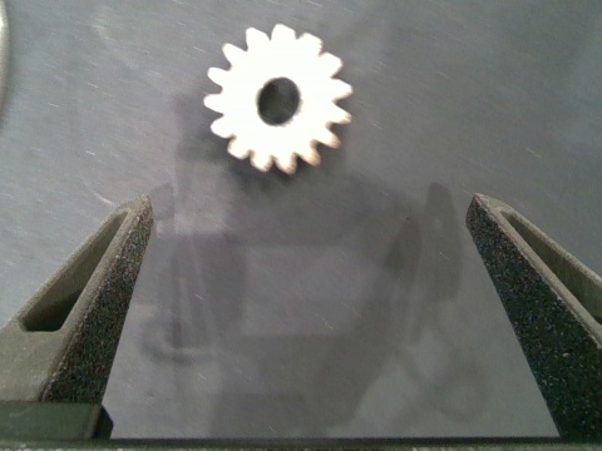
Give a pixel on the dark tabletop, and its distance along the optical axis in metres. column 518, row 113, 0.152 m
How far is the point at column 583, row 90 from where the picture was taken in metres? Approximately 0.151 m.
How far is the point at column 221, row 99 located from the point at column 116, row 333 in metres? Approximately 0.072 m.
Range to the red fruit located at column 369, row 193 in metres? No red fruit visible.
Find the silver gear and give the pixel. column 279, row 100
